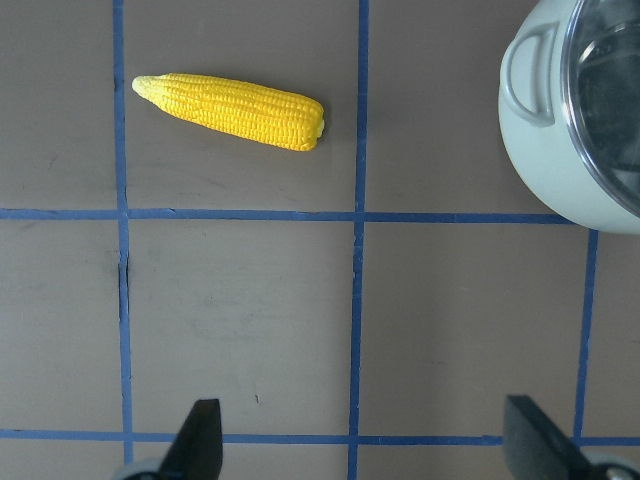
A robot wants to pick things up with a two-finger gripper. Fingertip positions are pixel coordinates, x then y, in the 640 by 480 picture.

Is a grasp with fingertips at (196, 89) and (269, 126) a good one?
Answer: No

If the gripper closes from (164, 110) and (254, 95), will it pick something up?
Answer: No

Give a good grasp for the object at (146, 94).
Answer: [[221, 143], [236, 71]]

